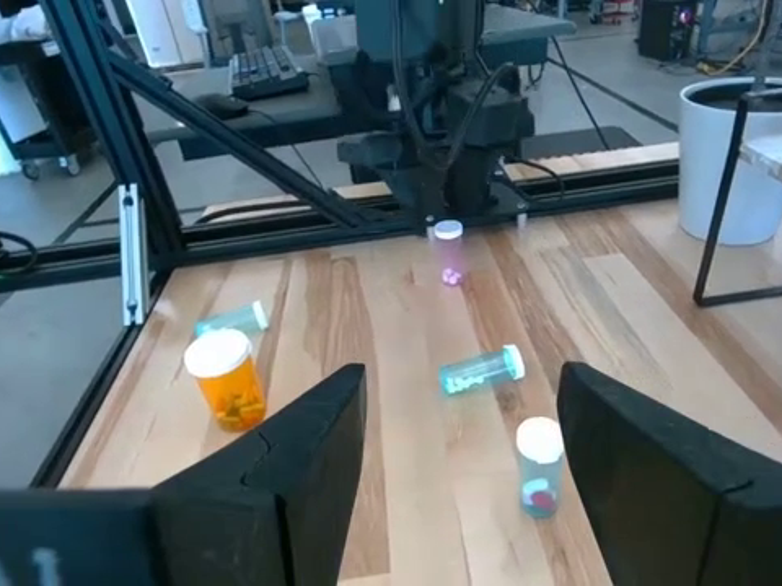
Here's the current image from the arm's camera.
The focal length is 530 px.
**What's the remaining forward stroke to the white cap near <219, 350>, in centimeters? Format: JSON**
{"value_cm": 24.2}

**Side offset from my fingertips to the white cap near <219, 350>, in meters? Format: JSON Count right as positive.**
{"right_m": -0.152}

